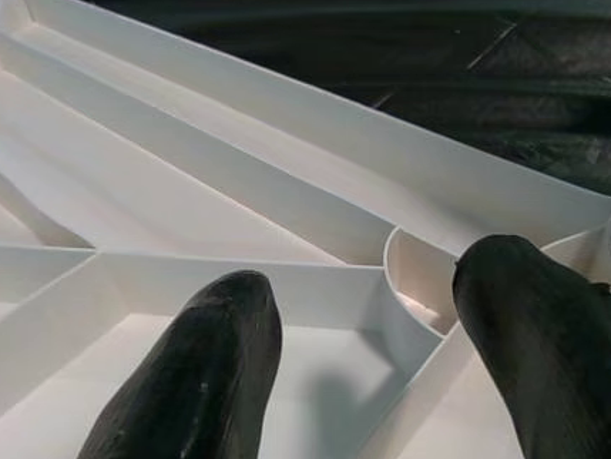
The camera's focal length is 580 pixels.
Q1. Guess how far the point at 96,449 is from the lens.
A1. 62 millimetres

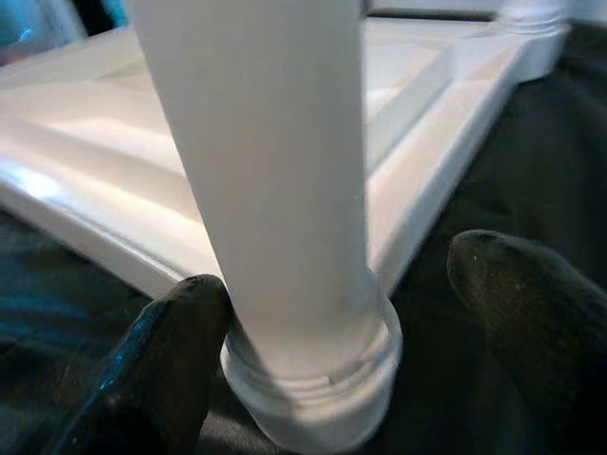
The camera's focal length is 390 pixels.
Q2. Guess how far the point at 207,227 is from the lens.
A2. 80 millimetres

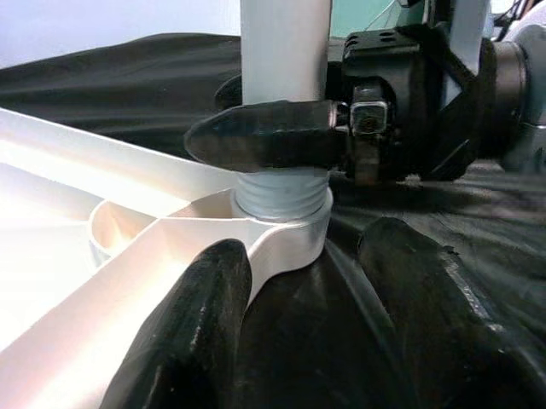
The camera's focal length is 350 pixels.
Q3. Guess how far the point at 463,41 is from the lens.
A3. 111 millimetres

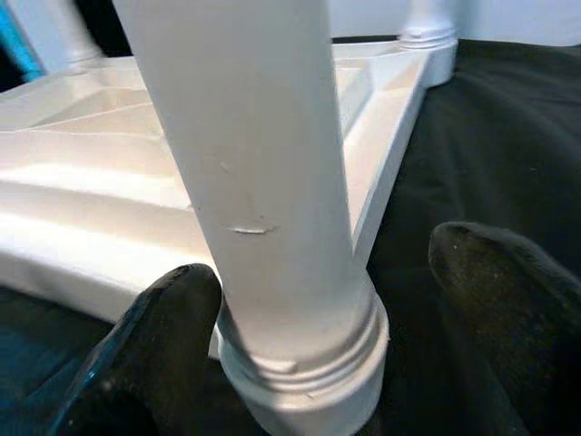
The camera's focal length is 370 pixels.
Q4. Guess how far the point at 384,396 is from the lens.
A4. 125 millimetres

